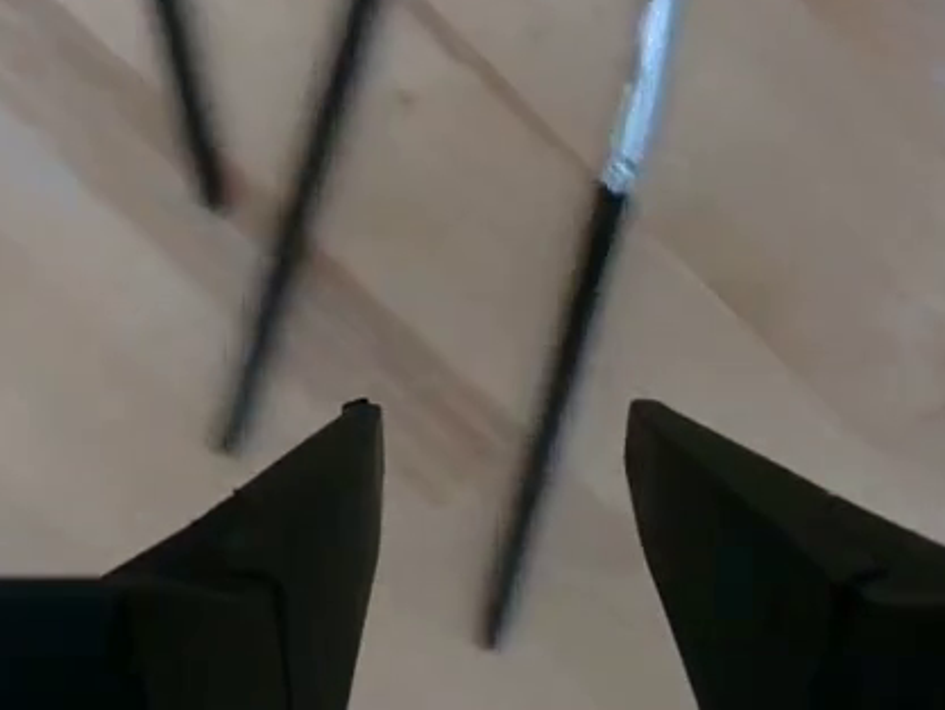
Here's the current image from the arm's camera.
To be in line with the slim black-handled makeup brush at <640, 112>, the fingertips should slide 3 cm right.
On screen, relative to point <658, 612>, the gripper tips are higher.
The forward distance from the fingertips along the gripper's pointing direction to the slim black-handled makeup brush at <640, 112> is 5 cm.
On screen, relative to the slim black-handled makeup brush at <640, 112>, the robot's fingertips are lower.
